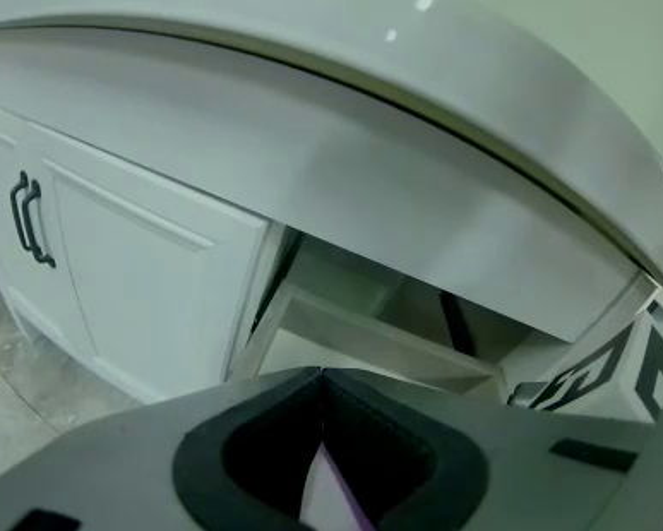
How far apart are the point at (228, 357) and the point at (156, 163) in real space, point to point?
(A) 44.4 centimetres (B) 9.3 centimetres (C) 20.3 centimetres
C
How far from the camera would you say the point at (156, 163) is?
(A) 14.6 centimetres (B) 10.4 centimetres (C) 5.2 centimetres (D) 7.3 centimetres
A
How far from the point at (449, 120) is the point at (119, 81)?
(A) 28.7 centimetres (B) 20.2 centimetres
B
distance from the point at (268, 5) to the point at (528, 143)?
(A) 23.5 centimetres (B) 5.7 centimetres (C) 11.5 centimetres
C
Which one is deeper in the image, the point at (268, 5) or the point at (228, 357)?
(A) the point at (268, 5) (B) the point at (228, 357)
B
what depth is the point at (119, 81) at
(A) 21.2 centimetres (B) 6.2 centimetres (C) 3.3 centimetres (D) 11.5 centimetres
D
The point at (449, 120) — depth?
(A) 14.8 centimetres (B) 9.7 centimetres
B
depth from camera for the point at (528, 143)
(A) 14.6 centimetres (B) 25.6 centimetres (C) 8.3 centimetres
C
